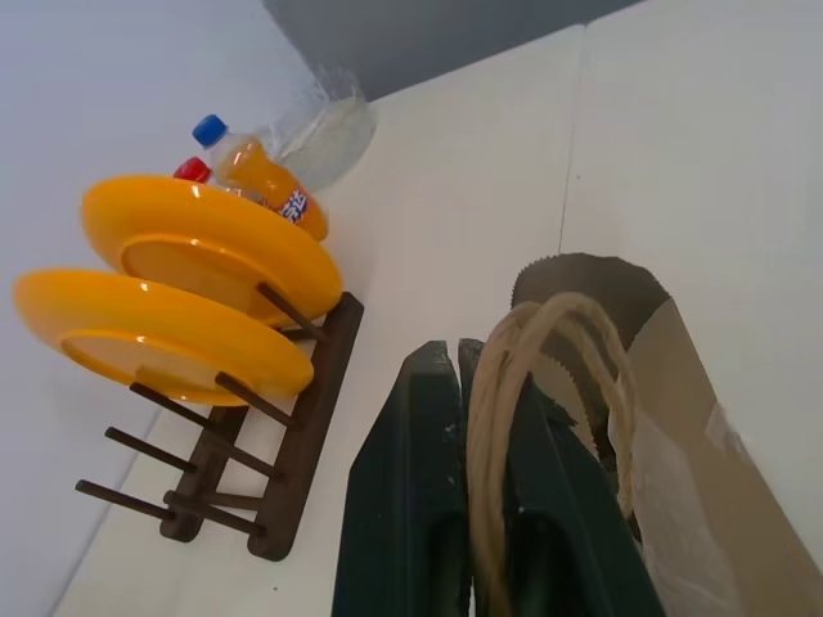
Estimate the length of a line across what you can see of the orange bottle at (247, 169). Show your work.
Real size ~ 14.9 cm
Endpoints: (200, 122), (318, 240)
Apparent size = sqrt((318 - 200)**2 + (240 - 122)**2) = 167 px
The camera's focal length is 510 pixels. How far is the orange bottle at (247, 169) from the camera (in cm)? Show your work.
Depth = focal length * real size / apparent size = 510 * 14.9 / 167 = 45.5 cm
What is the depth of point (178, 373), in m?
0.33
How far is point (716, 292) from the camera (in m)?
0.27
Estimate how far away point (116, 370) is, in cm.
35.3
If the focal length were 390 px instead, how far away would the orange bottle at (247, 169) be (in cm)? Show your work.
Depth = focal length * real size / apparent size = 390 * 14.9 / 167 = 34.8 cm
